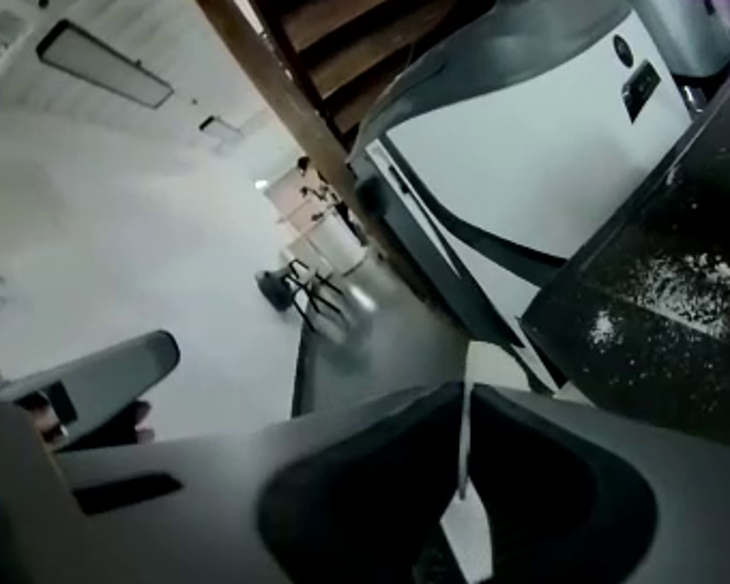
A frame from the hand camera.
When you look at this picture and think about how far things are from the camera, which would you say is nearer, the spot at pixel (x=492, y=239) or the spot at pixel (x=314, y=110)?

spot at pixel (x=492, y=239)

Is the spot at pixel (x=443, y=275) in excess of 30 cm from the lens? Write 1 for yes and 0 for no.

1

please estimate depth for the spot at pixel (x=383, y=190)
Answer in centimeters.

66.7

Is the spot at pixel (x=535, y=329) further back in the scene than the spot at pixel (x=696, y=46)? Write 1 for yes and 0 for no.

0

Let me know the depth of the spot at pixel (x=340, y=336). Answer in centimeters.

280.3

How far would I have to move to get from the spot at pixel (x=340, y=336) to the spot at pixel (x=696, y=46) in a straight line, in centimeters?

280.1

